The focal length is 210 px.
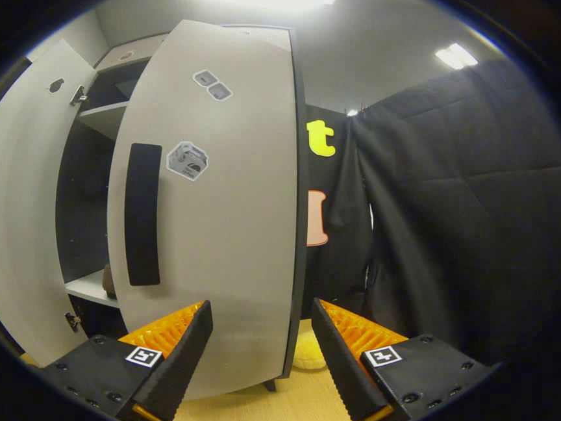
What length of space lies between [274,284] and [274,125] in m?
0.265

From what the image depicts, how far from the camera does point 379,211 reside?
1038 mm

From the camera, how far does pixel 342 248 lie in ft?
3.562

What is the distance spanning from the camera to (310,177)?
3.670 ft

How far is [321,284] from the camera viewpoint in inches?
41.75

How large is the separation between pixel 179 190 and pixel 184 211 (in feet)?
0.100

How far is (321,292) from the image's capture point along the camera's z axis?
105.8 centimetres

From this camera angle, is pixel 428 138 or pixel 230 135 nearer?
pixel 230 135

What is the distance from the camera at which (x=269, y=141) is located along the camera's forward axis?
284 millimetres

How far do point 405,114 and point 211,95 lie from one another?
3.415ft

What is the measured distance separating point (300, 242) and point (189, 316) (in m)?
0.208

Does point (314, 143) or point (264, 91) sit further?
point (314, 143)

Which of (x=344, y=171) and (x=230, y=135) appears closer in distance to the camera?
(x=230, y=135)

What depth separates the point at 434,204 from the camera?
0.715m

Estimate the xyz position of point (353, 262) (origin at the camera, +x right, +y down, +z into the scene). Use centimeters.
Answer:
(40.9, 31.9, 107.3)

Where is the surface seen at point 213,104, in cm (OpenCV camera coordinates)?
(-9.2, -17.3, 25.0)

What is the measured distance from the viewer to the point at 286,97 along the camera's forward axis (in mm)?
297
